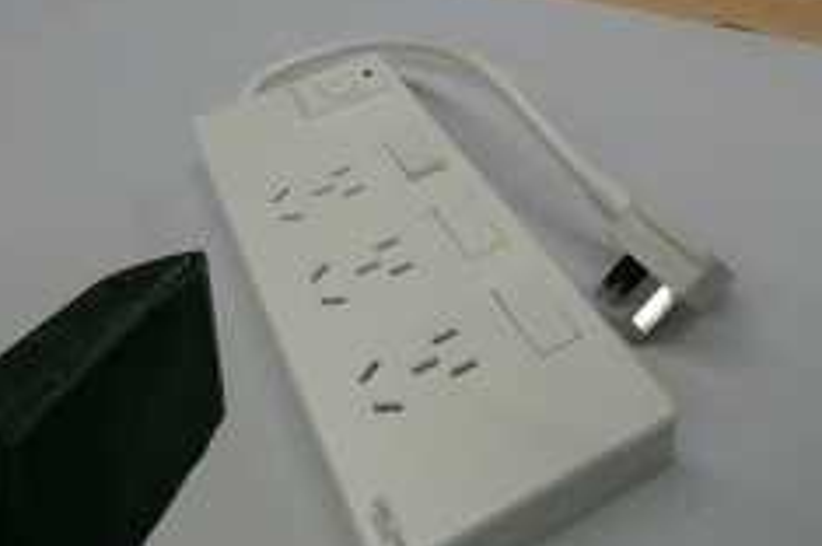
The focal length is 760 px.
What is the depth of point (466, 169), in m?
0.272
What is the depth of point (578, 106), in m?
0.334
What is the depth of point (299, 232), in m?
0.257
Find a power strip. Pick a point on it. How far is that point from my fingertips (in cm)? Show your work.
Where the fingertips would meet: pixel (562, 271), depth ≈ 11.2 cm
Power strip: pixel (491, 411), depth ≈ 20.2 cm
Forward = object depth − fingertip depth = 20.2 − 11.2 = 9.0 cm
Right of the fingertips ≈ -1.2 cm
Down from the fingertips ≈ 4.2 cm
Total distance = √(forward² + right² + down²) = √(9.0² + (-1.2)² + 4.2²) = 10.0 cm
